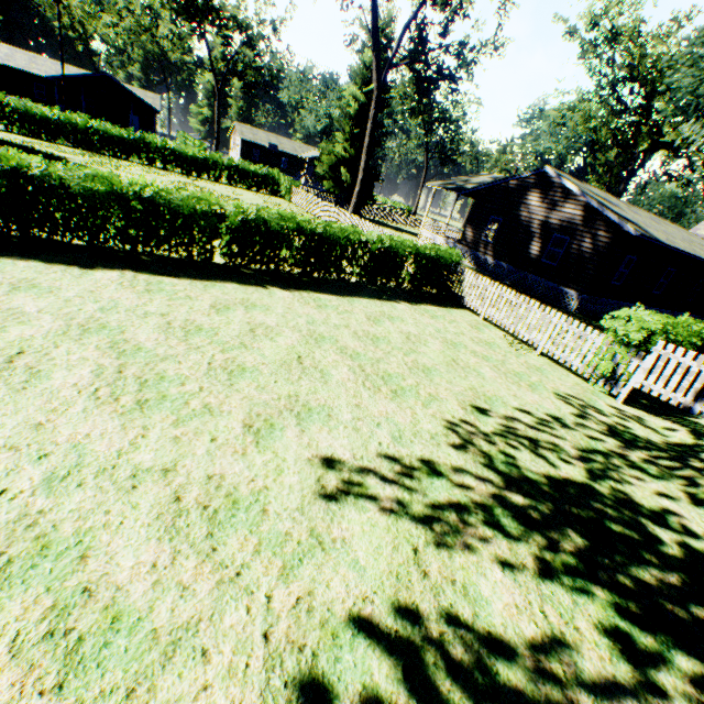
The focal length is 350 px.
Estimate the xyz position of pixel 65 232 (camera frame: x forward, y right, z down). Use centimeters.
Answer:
(804, -654, -273)

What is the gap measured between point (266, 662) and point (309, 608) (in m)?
0.48

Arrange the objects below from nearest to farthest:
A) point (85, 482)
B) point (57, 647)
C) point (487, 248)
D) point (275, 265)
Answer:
point (57, 647) → point (85, 482) → point (275, 265) → point (487, 248)

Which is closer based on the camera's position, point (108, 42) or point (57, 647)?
point (57, 647)

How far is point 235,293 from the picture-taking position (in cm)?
879

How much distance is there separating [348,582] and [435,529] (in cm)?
125

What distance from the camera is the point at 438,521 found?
4.10m

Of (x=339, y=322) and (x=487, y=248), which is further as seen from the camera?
(x=487, y=248)

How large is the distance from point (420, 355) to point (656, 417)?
5992 millimetres

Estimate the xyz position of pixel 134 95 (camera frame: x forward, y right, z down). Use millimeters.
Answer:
(43625, -26925, -31833)

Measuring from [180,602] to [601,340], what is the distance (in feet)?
34.6

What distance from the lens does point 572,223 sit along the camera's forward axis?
62.9 ft

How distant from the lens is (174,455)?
394cm

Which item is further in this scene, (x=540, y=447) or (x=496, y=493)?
(x=540, y=447)

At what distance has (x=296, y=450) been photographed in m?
4.52

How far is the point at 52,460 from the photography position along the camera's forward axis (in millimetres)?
3510

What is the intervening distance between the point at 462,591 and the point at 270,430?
111 inches

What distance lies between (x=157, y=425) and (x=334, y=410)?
242 cm

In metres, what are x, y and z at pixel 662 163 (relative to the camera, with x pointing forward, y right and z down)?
(30.81, 27.20, -16.51)

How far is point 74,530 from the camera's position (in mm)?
2992

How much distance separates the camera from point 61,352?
5004 millimetres

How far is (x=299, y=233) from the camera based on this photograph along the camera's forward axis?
10398 mm

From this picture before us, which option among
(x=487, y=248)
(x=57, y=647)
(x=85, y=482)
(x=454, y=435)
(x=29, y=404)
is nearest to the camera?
(x=57, y=647)
